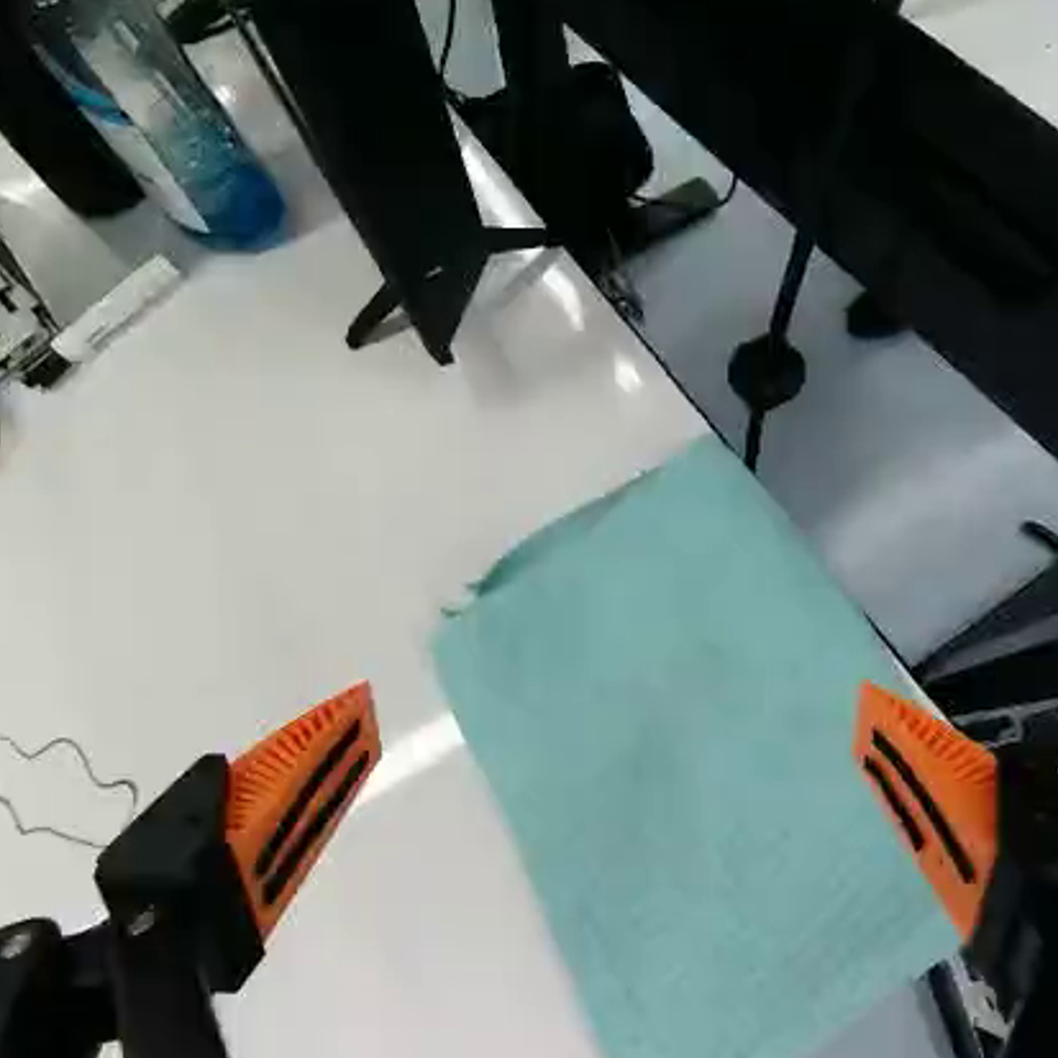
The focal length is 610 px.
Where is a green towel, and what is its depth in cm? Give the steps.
Pixel: (654, 669)
Edges: (596, 503), (828, 1036)
Size in pixels = sqrt((828 - 596)^2 + (1036 - 503)^2) = 581 px
Real size: about 25.3 cm
Distance = focal length * real size / size in pixels = 610 * 25.3 / 581 = 26.6 cm
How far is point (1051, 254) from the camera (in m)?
0.26
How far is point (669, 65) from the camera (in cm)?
39.4
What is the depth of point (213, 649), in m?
0.33
